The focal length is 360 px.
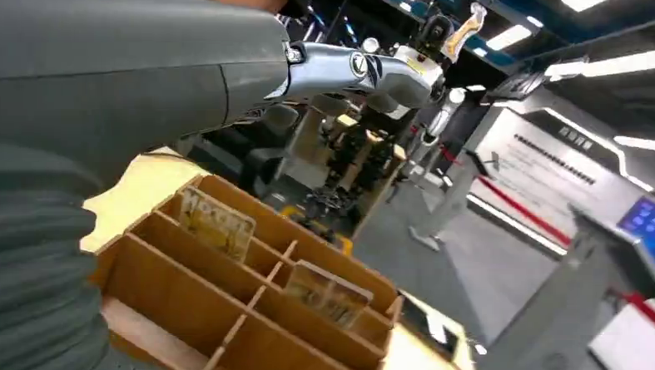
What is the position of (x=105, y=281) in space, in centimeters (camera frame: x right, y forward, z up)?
(-15.0, 24.4, -6.5)

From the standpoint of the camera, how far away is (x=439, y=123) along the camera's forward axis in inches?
83.81

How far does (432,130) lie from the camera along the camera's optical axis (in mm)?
2141

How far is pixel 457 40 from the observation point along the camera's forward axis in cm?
200.7

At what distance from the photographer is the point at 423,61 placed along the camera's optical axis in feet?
6.669

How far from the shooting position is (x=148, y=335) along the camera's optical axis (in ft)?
0.774

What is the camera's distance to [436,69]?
80.51 inches

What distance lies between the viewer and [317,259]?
287mm

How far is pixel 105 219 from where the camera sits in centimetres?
39.5

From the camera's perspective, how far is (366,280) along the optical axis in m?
0.281
